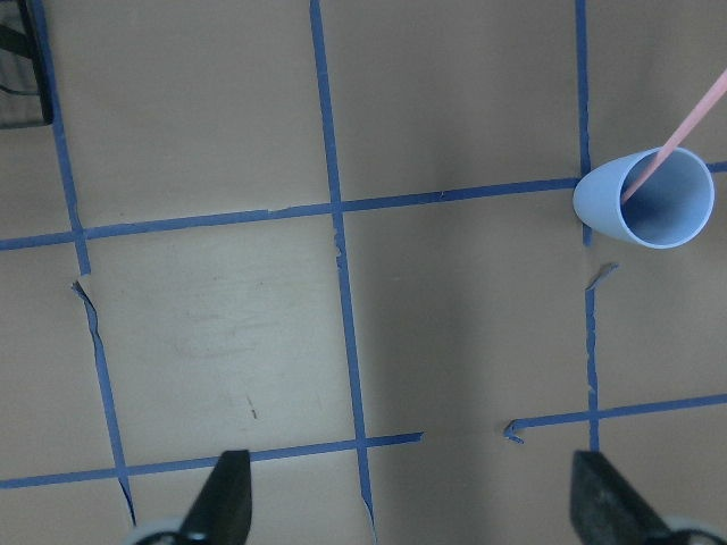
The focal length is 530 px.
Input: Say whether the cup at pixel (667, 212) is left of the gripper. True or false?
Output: false
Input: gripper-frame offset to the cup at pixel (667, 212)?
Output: right: 24.5 cm, then up: 7.7 cm, then forward: 30.6 cm
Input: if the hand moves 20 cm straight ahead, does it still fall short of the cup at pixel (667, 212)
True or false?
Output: true
